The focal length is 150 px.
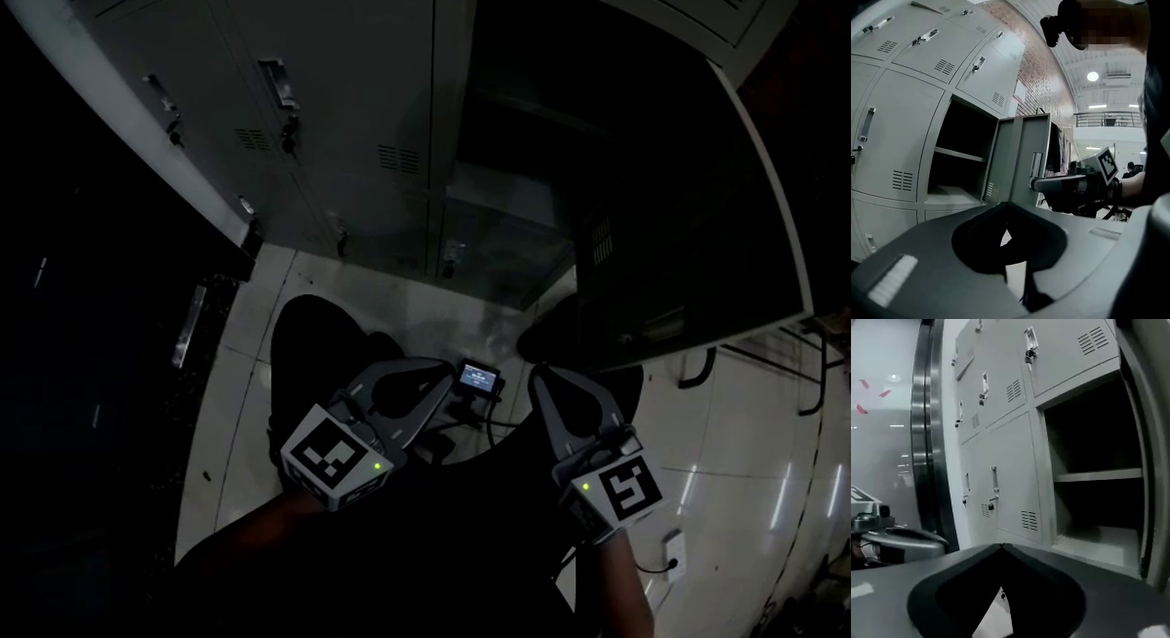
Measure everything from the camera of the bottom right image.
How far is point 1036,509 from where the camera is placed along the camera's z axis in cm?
43.6

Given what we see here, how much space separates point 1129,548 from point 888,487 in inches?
46.54

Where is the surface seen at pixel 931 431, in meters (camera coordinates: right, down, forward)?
(-0.475, -0.284, 0.800)

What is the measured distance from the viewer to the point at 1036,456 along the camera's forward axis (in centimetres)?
41.9

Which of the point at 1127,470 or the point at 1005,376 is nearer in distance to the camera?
the point at 1127,470

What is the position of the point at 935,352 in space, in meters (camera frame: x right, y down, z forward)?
(-0.545, -0.929, 0.810)

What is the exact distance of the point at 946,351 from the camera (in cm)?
85.8

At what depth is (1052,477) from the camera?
411 mm

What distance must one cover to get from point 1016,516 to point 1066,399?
15.76 inches

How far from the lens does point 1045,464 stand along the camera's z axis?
399mm

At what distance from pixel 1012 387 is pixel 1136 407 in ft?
1.27

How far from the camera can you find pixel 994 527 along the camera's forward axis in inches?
24.88

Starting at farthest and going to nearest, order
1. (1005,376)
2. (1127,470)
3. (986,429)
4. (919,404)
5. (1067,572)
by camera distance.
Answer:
(919,404) → (986,429) → (1005,376) → (1127,470) → (1067,572)

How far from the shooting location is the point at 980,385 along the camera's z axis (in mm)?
632

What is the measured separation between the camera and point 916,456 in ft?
2.83

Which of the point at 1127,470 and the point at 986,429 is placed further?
the point at 986,429

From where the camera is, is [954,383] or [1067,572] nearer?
[1067,572]

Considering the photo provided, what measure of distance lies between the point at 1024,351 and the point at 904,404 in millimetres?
883

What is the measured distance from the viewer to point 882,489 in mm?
747

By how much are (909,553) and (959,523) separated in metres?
0.77

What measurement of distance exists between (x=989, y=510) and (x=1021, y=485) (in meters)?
0.26

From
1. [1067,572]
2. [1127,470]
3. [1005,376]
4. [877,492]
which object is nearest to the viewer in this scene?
[1067,572]

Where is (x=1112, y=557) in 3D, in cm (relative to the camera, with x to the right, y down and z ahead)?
(24.5, 18.8, 28.8)
